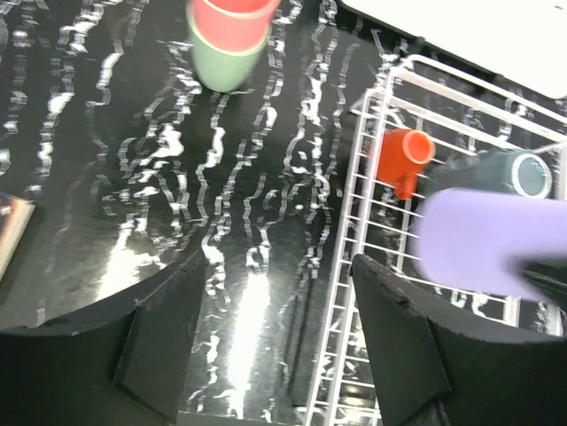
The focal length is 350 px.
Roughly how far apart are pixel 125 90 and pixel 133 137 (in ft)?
0.18

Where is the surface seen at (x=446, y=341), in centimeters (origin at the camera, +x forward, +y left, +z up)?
(6.7, -3.2, -2.5)

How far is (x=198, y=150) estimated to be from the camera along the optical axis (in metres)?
0.41

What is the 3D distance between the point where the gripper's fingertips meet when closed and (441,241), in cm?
17.6

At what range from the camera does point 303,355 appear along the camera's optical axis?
16.49 inches

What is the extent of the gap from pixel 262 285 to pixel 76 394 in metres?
0.36

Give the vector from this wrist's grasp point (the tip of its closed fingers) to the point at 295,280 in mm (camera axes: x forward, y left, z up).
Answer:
(278, -15, -59)

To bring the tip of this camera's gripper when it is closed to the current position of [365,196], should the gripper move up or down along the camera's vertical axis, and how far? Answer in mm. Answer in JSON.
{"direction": "up", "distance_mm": 39}

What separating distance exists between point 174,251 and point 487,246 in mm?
310

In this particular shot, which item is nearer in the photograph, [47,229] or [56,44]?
[47,229]

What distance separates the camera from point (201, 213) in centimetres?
40.7

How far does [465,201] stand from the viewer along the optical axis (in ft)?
0.88

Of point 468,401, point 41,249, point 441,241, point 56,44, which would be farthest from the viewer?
point 56,44

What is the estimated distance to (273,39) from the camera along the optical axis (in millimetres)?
458

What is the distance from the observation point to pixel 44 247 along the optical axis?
1.180 ft

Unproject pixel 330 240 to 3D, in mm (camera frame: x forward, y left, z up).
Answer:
(446, -59, -31)

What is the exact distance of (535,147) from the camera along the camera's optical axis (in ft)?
1.84

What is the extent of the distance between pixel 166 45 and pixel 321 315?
0.38 meters

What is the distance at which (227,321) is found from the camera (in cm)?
40.0

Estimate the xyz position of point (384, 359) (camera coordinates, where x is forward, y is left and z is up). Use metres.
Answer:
(0.107, -0.031, -0.044)

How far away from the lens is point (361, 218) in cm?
34.8

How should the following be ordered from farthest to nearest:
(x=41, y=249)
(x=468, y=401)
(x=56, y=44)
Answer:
1. (x=56, y=44)
2. (x=41, y=249)
3. (x=468, y=401)

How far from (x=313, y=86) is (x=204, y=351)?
36.0 cm

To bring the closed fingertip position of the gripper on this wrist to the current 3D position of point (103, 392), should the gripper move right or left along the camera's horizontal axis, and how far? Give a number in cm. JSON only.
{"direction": "left", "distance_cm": 3.3}

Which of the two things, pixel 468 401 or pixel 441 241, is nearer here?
pixel 468 401

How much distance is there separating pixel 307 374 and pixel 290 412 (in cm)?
4.7

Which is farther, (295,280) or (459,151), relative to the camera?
(459,151)
